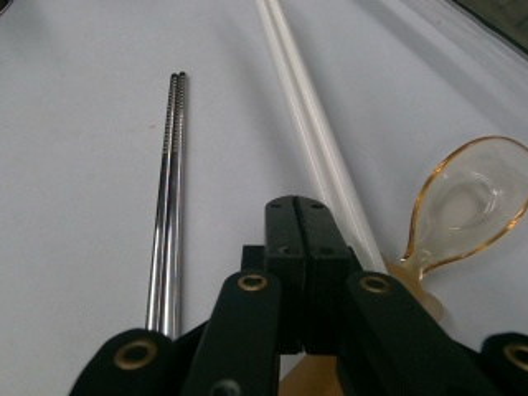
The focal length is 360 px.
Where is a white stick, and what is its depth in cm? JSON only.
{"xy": [330, 179], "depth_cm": 12.1}
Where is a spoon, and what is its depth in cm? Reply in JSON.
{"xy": [479, 188], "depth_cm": 11.8}
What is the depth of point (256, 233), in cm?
12.2
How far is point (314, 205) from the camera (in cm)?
9.6
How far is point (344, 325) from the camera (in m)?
0.069
